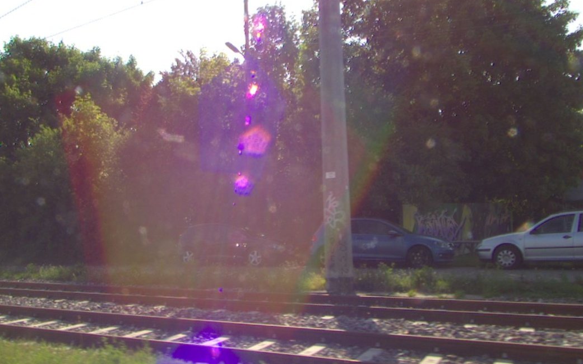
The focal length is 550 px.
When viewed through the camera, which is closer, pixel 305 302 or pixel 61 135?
pixel 305 302

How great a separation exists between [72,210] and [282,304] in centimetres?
1768

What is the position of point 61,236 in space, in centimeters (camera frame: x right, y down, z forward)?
(-1060, 235, 2422)

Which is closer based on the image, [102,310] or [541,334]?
[541,334]

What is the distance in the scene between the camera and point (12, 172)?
23529 millimetres

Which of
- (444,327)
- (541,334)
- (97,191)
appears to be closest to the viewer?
(541,334)

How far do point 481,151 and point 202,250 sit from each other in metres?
15.7

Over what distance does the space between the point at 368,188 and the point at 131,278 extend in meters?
9.14

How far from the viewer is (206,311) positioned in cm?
907

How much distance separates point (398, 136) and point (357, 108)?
1.92 m

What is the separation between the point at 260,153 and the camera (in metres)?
21.6

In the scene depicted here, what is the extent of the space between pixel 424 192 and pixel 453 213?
8.70m

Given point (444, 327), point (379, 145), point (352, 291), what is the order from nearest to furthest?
point (444, 327) → point (352, 291) → point (379, 145)

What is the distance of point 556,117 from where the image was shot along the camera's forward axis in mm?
29474

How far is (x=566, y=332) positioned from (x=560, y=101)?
23.6 m

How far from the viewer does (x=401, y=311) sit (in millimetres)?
9114

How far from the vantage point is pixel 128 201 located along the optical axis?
22.7m

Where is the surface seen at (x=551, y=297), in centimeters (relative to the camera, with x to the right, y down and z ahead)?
(421, 184, 947)

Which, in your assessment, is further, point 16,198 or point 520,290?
point 16,198

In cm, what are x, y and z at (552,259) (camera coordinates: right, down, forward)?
(647, 190, 1460)

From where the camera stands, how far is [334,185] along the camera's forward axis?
36.4ft

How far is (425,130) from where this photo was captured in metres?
22.3

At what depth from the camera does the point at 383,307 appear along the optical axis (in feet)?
31.3
